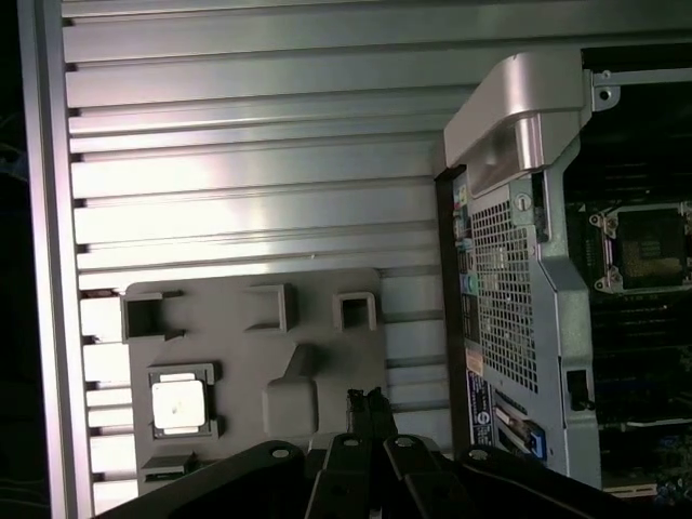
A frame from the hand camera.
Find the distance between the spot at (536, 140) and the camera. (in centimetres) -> The depth is 21.4 cm.
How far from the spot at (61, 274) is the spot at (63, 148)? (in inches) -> Just about 4.3 in.
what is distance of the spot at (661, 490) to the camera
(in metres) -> 0.357 m.
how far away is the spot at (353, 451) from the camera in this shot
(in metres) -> Somewhere near 0.110 m.
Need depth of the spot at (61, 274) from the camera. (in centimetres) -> It's about 37.0 cm away.
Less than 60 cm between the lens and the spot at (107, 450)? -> Yep
